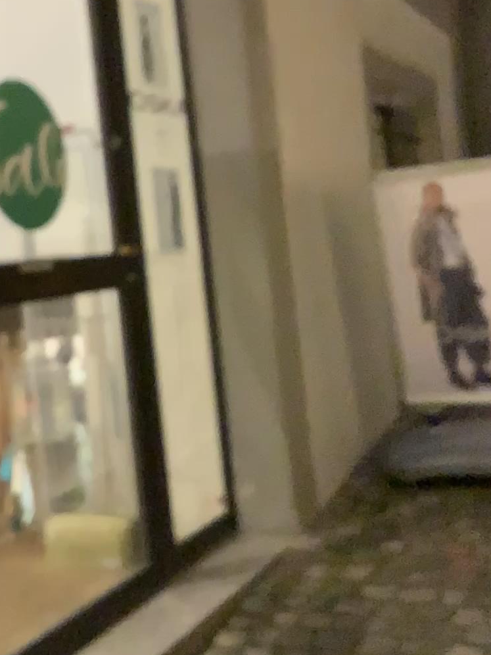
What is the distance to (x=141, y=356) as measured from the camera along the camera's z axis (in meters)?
3.21

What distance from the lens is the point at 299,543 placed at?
3.51m

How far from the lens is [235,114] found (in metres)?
3.58

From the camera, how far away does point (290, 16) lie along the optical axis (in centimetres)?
397

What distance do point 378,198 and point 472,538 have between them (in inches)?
51.6

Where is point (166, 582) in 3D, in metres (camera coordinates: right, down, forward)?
(-0.23, 0.74, 3.18)

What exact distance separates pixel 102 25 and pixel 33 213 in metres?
0.78

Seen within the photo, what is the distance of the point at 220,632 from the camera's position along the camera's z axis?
295cm

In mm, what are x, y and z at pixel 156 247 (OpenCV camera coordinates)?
(-305, -273, 3628)

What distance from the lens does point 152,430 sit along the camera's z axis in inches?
128

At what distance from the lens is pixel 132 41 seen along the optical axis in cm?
365

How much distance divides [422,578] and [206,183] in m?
1.44

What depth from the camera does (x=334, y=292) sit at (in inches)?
172

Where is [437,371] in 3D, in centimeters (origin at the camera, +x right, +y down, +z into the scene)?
(73, 16, 411)

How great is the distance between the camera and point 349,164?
4.63 m
